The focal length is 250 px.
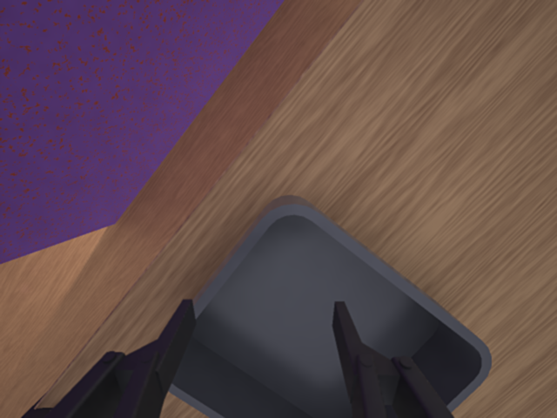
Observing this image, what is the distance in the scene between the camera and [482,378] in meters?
0.199

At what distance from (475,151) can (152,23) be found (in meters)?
0.610

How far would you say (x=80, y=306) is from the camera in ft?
3.726

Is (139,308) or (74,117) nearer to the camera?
(139,308)

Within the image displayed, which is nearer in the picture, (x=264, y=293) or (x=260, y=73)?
(x=264, y=293)

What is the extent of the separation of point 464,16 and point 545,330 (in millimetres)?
315

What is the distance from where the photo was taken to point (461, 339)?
0.217m

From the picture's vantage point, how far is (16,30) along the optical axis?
0.327m

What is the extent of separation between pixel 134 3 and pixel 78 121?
0.847ft

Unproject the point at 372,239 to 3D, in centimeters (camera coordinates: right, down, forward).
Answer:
(9.0, 3.0, 23.8)

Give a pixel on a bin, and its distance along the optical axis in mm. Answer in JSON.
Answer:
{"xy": [288, 323], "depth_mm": 250}

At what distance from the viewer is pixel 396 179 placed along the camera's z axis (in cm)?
22.8

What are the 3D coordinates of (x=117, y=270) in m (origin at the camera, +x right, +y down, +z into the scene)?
(-0.722, 0.276, 1.106)

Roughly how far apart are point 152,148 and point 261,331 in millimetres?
830

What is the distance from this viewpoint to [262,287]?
24.3cm

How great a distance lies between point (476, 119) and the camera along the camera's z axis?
0.719 ft

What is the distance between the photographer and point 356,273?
241 mm

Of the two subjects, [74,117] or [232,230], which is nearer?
[232,230]
